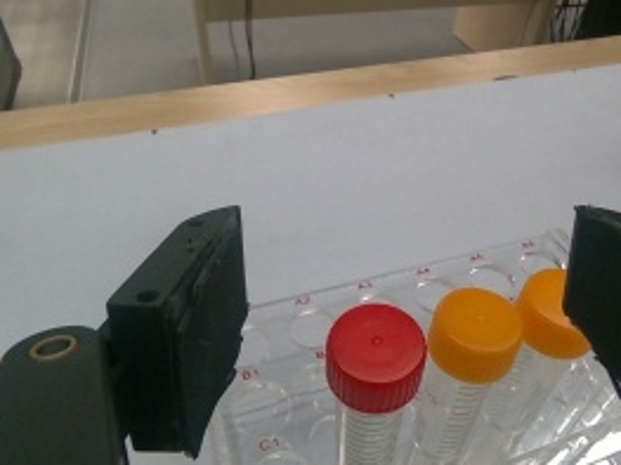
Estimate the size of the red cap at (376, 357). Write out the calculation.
True span ≈ 2.1 cm
Endpoints: (376, 305), (376, 411)
Span in the image = 411 - 305 = 106 px
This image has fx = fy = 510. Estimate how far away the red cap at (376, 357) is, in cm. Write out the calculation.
Depth = focal length × true span / span in the image = 510 × 2.1 / 106 = 10.1 cm
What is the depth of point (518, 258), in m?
0.206
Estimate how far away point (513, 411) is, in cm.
15.6
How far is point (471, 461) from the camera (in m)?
0.146
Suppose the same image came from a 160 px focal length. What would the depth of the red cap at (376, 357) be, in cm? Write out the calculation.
Depth = focal length × true span / span in the image = 160 × 2.1 / 106 = 3.2 cm
